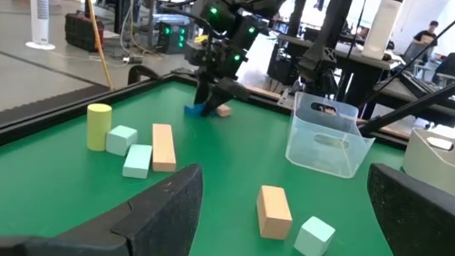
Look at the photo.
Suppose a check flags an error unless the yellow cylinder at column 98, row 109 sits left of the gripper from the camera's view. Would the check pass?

yes

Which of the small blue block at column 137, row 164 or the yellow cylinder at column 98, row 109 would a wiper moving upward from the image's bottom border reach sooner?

the small blue block

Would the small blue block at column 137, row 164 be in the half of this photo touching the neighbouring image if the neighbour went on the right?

no

